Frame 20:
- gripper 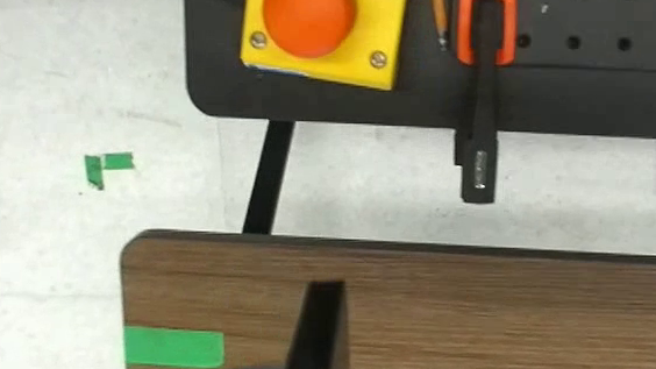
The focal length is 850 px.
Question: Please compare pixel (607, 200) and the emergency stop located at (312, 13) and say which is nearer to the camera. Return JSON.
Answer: {"value": "emergency stop located at (312, 13)"}

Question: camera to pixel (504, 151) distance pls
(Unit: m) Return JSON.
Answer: {"value_m": 1.18}

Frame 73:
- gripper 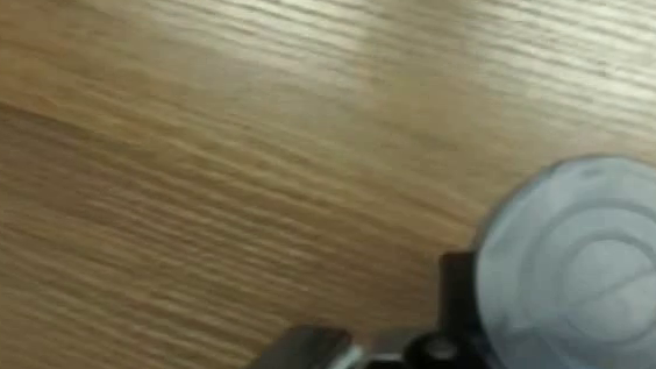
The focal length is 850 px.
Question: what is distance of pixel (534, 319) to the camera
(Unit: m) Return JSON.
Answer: {"value_m": 0.14}

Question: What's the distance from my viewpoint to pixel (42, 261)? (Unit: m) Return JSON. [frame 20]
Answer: {"value_m": 1.37}

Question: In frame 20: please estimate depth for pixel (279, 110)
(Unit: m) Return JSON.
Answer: {"value_m": 0.47}

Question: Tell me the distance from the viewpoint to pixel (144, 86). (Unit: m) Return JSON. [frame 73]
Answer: {"value_m": 0.29}

